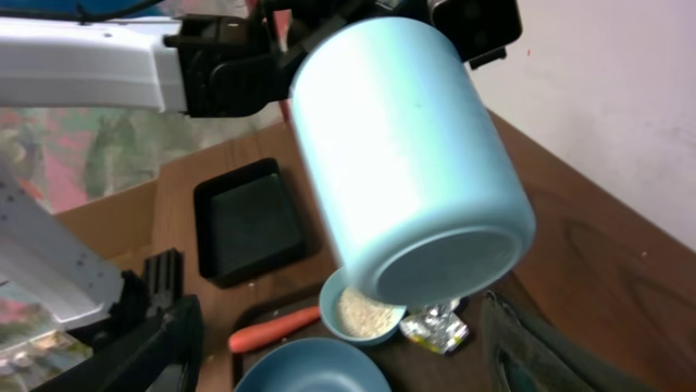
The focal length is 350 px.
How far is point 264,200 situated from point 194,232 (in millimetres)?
154

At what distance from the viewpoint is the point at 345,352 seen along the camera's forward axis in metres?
0.434

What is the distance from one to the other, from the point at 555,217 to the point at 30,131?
3.693 ft

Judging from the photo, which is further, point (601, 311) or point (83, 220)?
point (83, 220)

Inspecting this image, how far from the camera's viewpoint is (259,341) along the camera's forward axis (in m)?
0.494

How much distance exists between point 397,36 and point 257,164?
698mm

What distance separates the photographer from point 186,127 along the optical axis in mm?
937

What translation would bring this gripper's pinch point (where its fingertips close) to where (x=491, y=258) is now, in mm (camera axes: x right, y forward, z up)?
(45, 12, 15)

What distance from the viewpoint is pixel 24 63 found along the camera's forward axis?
0.699 feet

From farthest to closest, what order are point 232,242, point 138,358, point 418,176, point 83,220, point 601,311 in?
point 83,220, point 232,242, point 601,311, point 418,176, point 138,358

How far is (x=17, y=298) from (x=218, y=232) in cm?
35.7

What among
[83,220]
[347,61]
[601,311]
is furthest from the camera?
[83,220]

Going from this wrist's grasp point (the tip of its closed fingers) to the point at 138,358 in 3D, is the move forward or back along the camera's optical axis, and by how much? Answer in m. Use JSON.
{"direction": "back", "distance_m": 0.031}

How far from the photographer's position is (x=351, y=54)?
0.115 meters

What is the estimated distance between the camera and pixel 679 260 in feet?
1.594

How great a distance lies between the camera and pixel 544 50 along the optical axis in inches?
24.45

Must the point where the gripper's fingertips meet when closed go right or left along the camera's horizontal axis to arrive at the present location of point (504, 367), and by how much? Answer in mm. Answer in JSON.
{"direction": "right", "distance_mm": 34}

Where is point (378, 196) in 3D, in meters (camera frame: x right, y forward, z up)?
(0.009, 0.095, -0.001)

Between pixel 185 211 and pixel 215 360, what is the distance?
1.219ft

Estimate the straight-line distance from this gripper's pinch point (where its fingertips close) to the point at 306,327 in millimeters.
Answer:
451

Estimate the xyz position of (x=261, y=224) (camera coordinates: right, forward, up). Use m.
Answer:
(-0.161, 0.684, -0.059)

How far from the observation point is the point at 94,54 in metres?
0.216

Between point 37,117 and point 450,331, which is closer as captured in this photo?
point 450,331

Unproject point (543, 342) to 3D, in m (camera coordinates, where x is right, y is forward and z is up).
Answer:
(0.039, 0.068, -0.029)

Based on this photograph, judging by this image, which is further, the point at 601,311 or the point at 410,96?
the point at 601,311

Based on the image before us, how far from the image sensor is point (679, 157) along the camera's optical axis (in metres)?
0.467

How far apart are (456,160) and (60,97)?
26.0cm
